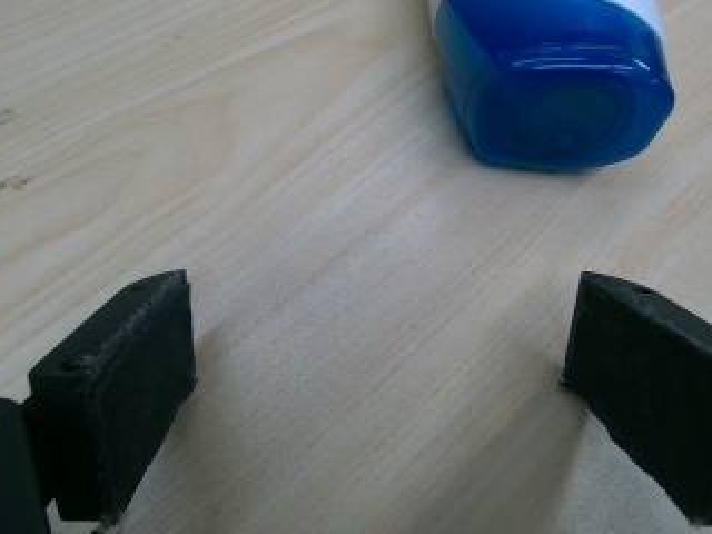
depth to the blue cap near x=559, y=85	10.9 centimeters
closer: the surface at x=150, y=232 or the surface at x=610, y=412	the surface at x=610, y=412
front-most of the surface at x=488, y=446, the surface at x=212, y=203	the surface at x=488, y=446
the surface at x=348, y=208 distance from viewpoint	12.5 centimeters
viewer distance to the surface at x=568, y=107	11.3 centimeters
